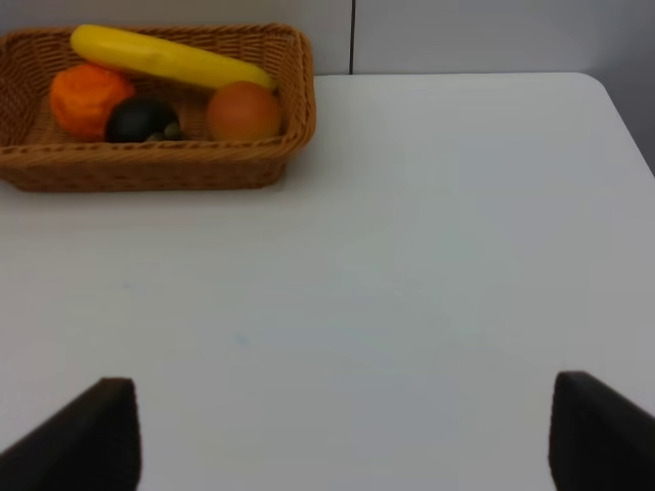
Out of the surface at <189, 412> and the surface at <389, 114>, the one further from the camera is the surface at <389, 114>.
Out of the surface at <315, 52> and the surface at <434, 242>, closest to the camera is the surface at <434, 242>.
The distance of the surface at <315, 52> from the surface at <434, 242> is about 26.3 centimeters.
In terms of distance to the camera, between the surface at <216, 254> and the surface at <81, 458> the larger belongs to the surface at <216, 254>.
From where the picture was taken, the surface at <311, 218> is about 52.4 centimeters away.
